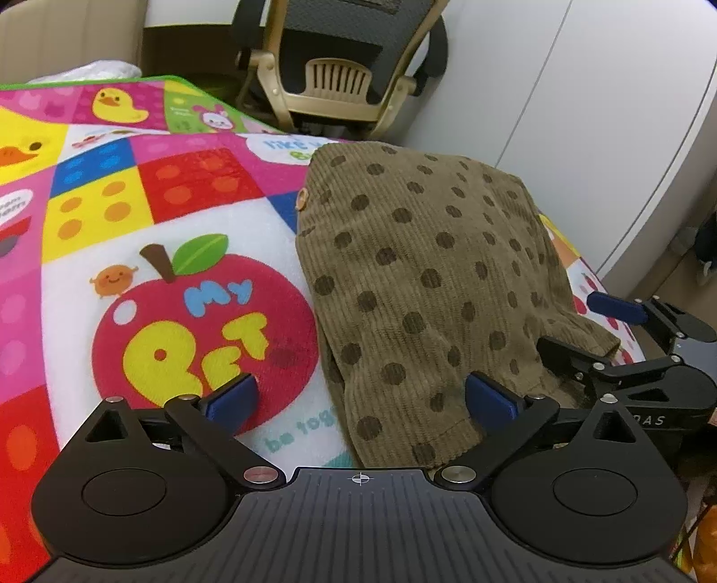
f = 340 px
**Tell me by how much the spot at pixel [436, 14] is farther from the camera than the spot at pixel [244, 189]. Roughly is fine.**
Roughly 43 cm

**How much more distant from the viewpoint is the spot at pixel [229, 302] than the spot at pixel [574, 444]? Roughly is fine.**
Roughly 12 cm

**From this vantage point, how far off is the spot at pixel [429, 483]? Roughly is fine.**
Roughly 6 cm

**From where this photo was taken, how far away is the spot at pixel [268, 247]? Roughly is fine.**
Roughly 22 cm

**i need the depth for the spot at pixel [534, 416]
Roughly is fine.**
Roughly 8 cm

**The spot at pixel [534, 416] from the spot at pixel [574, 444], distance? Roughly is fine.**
Roughly 2 cm

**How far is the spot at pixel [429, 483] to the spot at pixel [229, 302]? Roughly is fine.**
Roughly 16 cm

